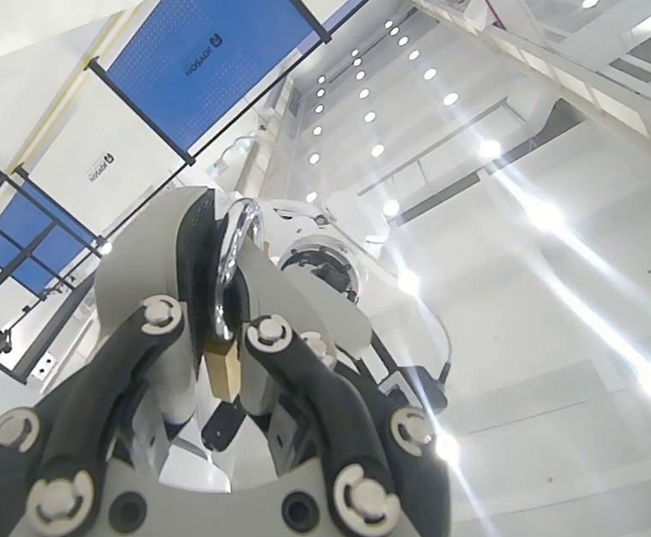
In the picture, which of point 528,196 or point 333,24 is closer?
point 333,24

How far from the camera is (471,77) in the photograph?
357.96 inches

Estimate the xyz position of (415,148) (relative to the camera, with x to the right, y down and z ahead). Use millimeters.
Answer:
(1871, -2522, 9004)

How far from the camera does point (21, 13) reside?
0.26 meters

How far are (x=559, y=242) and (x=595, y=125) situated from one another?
7.372 ft

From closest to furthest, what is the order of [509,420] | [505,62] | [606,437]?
[606,437] < [509,420] < [505,62]

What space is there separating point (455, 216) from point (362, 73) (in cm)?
407.2

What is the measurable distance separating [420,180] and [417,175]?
0.437ft

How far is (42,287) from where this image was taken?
4566 millimetres

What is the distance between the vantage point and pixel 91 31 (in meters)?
2.34

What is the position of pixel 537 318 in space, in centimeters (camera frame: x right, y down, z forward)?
(343.5, 80.5, 769.7)

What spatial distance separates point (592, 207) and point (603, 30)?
9.805 feet

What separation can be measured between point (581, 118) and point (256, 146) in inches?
239.18

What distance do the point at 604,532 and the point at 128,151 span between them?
7.51m

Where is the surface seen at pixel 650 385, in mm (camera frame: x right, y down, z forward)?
(4467, 1615, 6650)

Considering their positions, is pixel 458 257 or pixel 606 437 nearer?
pixel 606 437

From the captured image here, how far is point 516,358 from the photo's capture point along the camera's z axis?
7661 mm

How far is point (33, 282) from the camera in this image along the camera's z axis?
14.741 feet

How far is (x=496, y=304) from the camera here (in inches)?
315.05

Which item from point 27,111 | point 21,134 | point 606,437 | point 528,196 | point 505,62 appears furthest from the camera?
point 505,62

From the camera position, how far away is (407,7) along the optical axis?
929.6cm

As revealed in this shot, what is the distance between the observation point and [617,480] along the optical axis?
6409mm

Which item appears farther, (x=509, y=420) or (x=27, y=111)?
(x=509, y=420)
